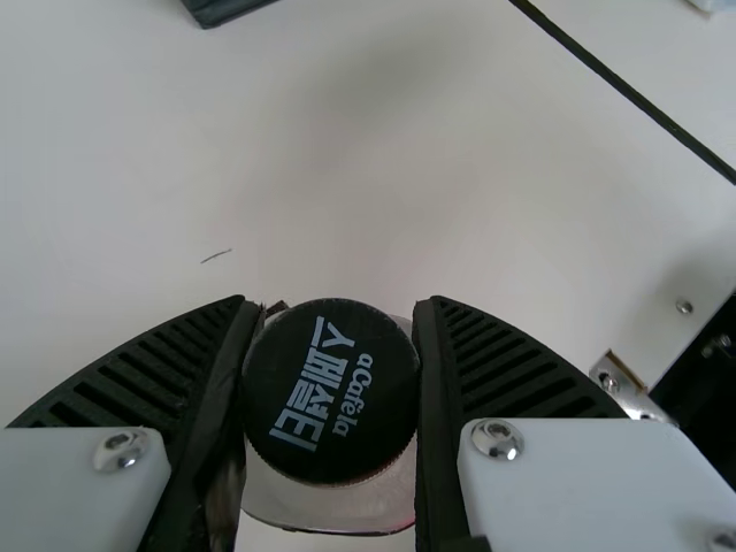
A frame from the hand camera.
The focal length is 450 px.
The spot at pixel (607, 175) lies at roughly 396 mm from the camera.
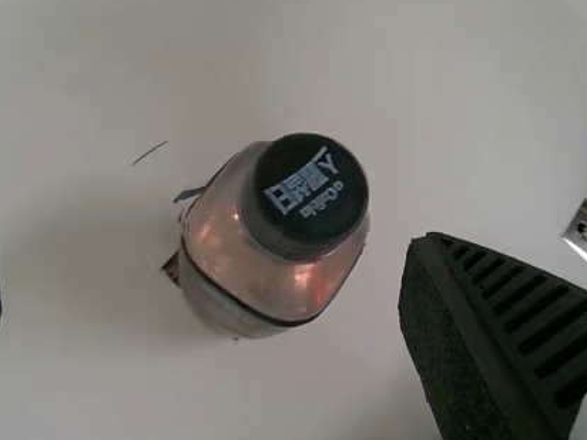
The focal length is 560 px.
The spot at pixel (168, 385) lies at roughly 304 mm from the camera.
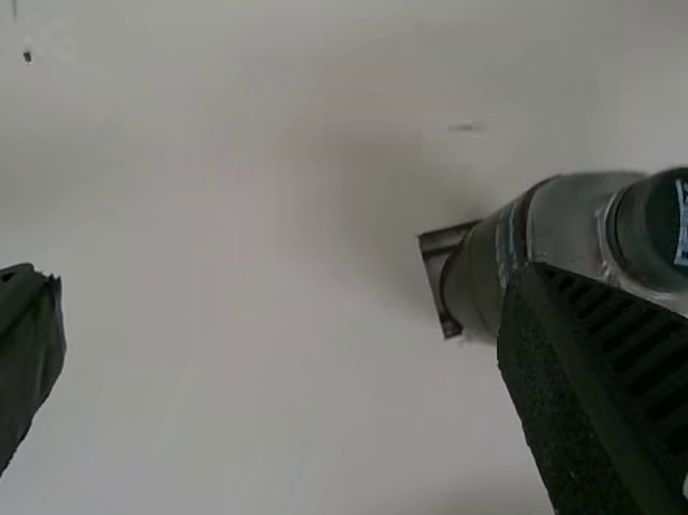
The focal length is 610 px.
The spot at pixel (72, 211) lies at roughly 315 mm from the camera.
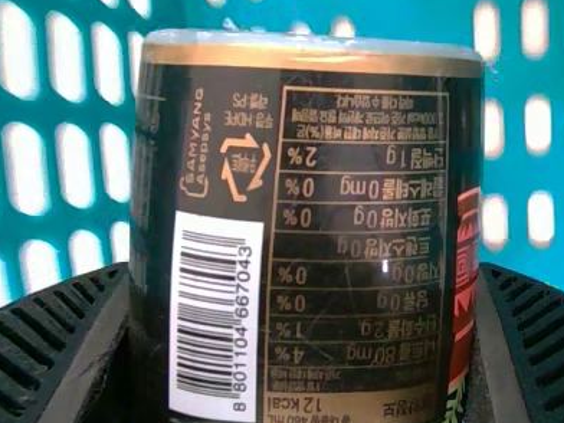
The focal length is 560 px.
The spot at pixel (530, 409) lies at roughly 75 mm from the camera.
